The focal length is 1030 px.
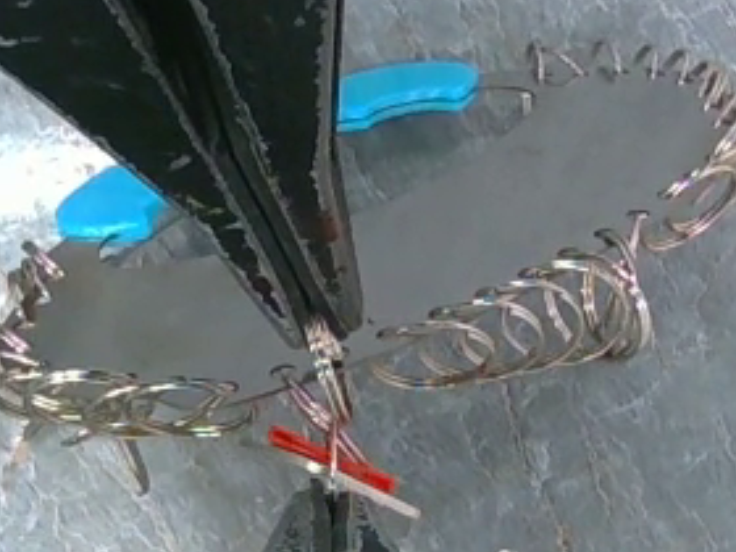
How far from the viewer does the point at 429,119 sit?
288mm

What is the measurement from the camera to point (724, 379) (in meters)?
0.286

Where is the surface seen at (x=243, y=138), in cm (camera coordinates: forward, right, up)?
(12.1, -1.5, 1.6)

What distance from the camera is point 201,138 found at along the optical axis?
0.120 meters

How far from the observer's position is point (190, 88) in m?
0.115

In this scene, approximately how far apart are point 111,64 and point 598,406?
20.5cm

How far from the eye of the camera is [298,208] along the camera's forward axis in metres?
0.132

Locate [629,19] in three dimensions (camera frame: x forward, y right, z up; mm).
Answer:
(298, 73, 71)

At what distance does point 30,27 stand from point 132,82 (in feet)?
0.043

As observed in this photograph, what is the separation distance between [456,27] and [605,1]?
44 mm

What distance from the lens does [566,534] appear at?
0.905 feet

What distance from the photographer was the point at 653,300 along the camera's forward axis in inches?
11.32

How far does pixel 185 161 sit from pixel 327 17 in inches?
0.98

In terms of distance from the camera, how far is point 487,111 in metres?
0.290

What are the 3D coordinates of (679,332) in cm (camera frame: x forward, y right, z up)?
(28.7, 8.7, -1.6)

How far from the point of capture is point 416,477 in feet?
0.898
